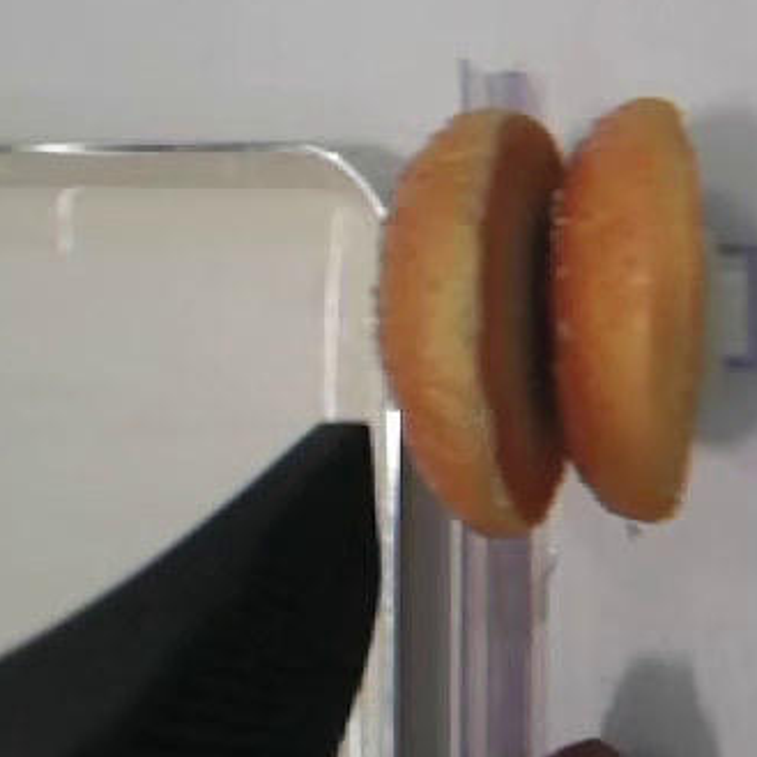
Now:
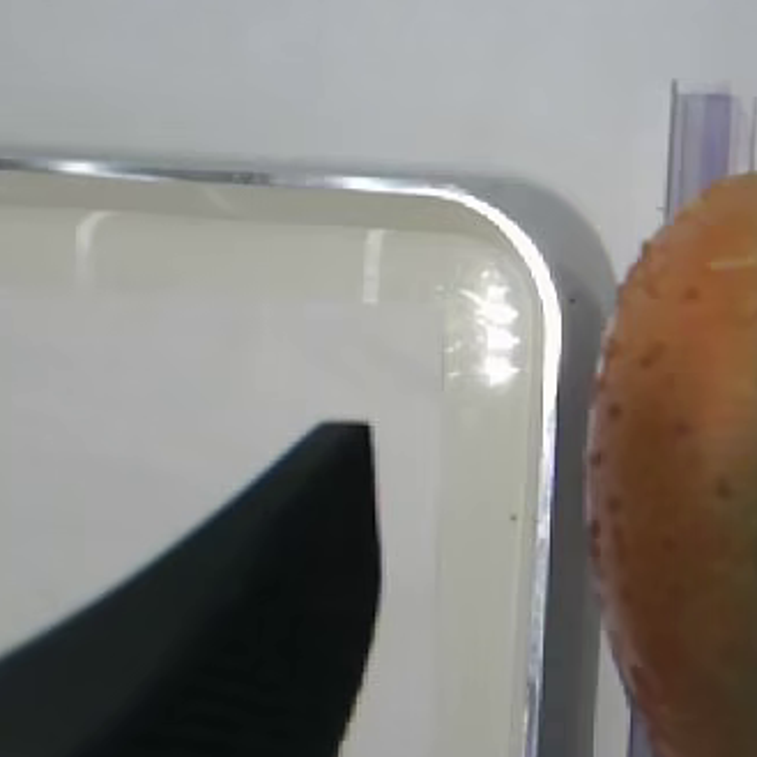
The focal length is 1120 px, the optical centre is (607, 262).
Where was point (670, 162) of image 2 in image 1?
hidden
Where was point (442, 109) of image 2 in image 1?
[315, 94]
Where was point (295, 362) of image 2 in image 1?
[209, 294]
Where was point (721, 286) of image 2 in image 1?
[444, 170]
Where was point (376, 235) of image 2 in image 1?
[267, 193]
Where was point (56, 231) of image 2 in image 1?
[22, 203]
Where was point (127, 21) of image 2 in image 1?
[74, 39]
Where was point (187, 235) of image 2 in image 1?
[123, 201]
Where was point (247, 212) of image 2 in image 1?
[167, 179]
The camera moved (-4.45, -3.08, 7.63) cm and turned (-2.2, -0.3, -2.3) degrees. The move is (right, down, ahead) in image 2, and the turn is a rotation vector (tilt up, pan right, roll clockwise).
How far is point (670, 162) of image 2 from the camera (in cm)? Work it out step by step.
Match in image 1: hidden, so can't triangulate
Estimated depth ≈ 24.2 cm
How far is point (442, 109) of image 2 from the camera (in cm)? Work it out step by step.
Match in image 1: (315, 94)
Lens distortion: small
Corrected for the turn = (315, 94) rotated by (2.2, 0.3, 2.3) degrees = (327, 38)
Parallax in x = 327 − 442 = -115 px
Pixels from centre = 327 − 607 = -280 px
Depth = (focal length × move right − pixels from centre × move ahead) / parallax = (1120 × (-4.45) − (-280) × 7.63) / (-115) = (-4984 − (-2136.4)) / (-115) = -2847.6 / (-115) = 24.8 cm
